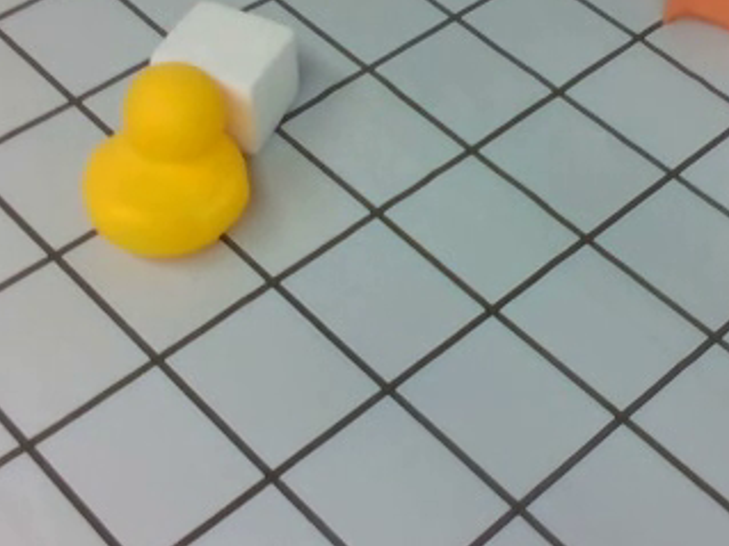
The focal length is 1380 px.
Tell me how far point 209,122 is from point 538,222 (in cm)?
10.1

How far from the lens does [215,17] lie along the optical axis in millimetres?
425

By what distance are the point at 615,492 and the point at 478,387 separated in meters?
0.046

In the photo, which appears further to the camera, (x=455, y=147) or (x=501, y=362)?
(x=455, y=147)

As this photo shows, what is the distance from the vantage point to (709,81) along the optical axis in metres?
0.447

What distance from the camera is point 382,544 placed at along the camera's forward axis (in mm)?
337

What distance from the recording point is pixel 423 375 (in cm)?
37.0

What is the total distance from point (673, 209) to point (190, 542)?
0.173 metres

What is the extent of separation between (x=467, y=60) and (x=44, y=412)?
183mm

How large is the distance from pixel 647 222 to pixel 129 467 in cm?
16.5

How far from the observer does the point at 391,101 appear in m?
0.442

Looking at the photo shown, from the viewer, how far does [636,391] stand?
36.7 centimetres

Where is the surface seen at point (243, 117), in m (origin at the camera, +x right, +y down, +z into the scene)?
(-0.036, -0.047, 0.412)

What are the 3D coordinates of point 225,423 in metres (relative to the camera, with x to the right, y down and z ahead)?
(-0.036, 0.039, 0.360)

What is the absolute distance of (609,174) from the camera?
16.52 inches

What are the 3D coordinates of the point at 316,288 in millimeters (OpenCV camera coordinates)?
(-14, 5, 390)

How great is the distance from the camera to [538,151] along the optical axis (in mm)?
426

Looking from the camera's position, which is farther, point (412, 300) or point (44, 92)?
point (44, 92)

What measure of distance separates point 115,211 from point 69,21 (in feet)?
0.356

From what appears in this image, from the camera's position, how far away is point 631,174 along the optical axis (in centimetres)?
41.9
